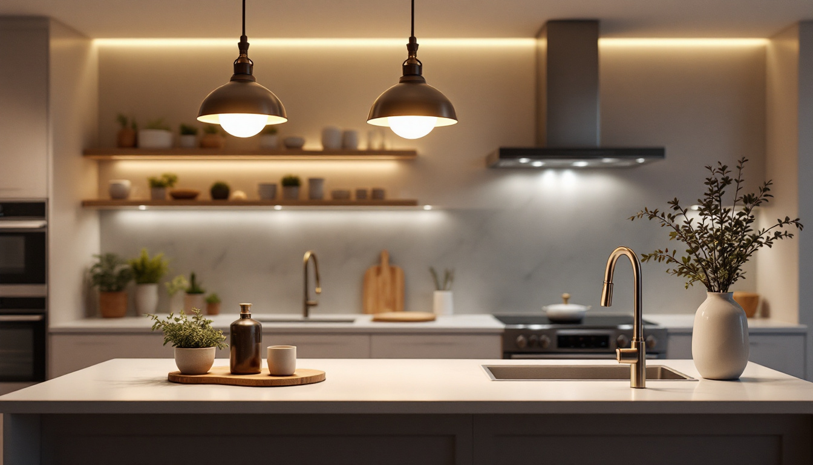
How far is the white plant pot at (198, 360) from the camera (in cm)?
223.8
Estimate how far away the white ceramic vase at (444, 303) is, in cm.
439.8
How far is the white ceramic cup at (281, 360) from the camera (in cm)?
220.5
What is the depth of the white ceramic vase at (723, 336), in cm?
223.8
